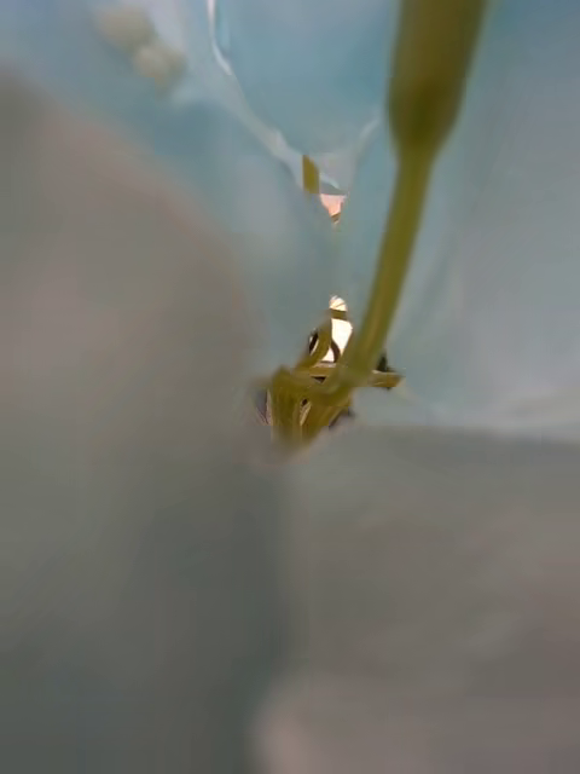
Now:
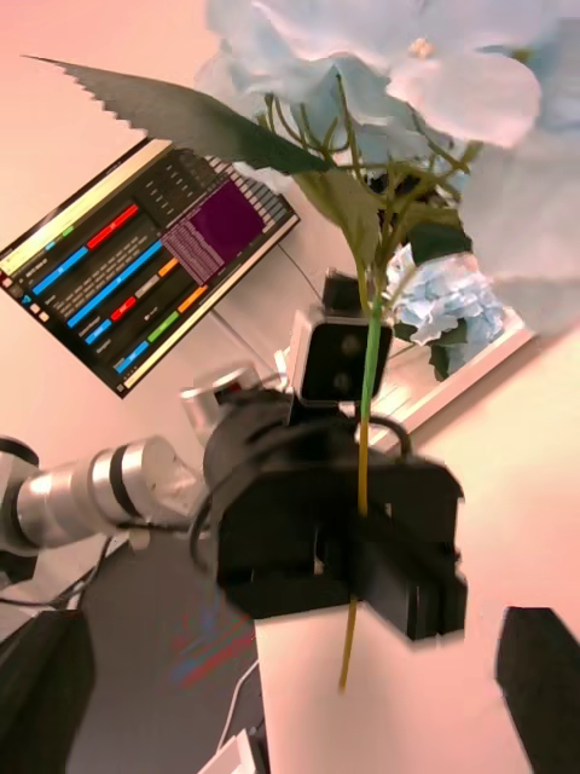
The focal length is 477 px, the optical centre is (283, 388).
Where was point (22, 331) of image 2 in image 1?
out of view
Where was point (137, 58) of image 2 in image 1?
out of view
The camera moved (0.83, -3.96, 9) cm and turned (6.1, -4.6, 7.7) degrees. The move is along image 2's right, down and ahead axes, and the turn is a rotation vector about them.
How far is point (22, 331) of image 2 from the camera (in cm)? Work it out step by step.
Match in image 1: out of view, so can't triangulate
Estimated depth ≈ 219.8 cm
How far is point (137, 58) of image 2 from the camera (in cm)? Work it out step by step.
Match in image 1: out of view, so can't triangulate
Estimated depth ≈ 190.4 cm
